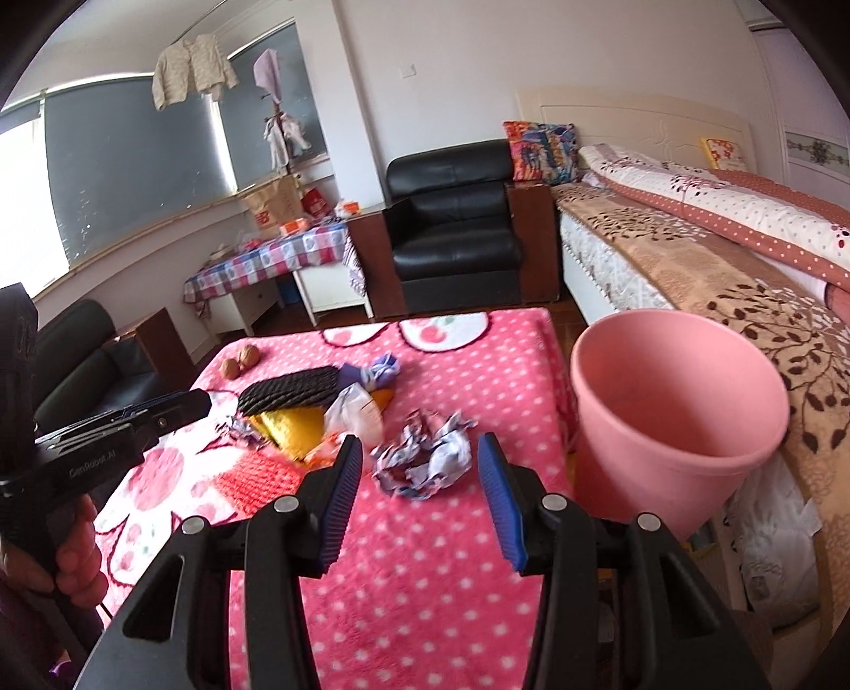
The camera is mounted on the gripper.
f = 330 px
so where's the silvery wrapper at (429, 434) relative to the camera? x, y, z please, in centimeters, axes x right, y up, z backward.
(0.5, -5.5, -24.3)
